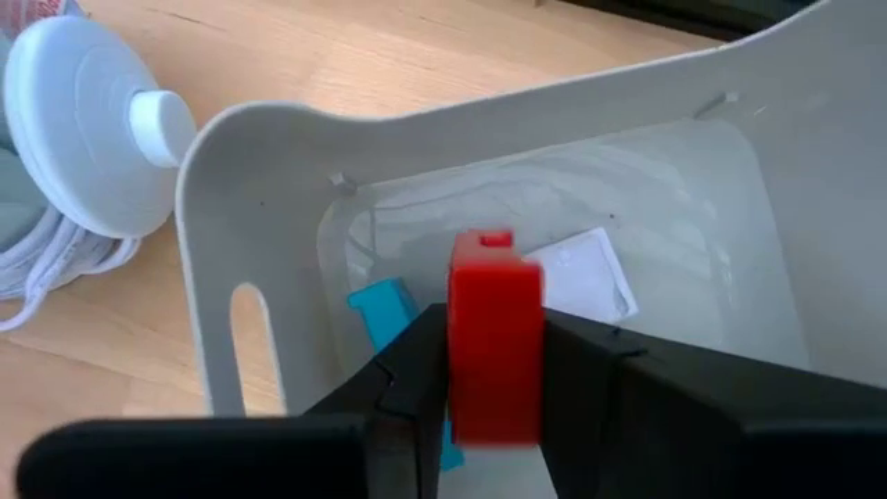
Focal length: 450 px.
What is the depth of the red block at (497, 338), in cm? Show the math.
Real size ≈ 1.7 cm
Opposite edges: (448, 338), (542, 338)
Size in the image = 542 - 448 = 94 px
Depth = focal length * real size / size in the image = 450 * 1.7 / 94 = 8.1 cm
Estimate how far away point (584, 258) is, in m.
0.161
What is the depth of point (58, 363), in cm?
18.0
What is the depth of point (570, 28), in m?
0.188
